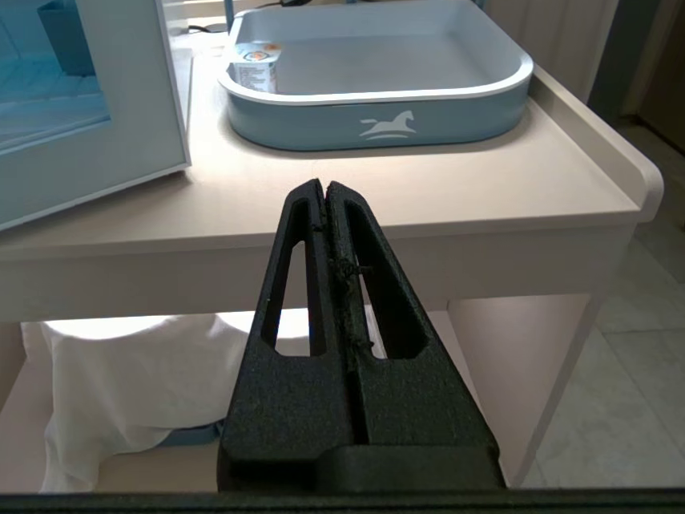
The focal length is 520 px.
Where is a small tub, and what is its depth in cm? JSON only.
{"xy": [402, 71], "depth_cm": 69.5}
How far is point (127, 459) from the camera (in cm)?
79.0
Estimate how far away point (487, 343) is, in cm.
80.0
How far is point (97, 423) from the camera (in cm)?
75.1
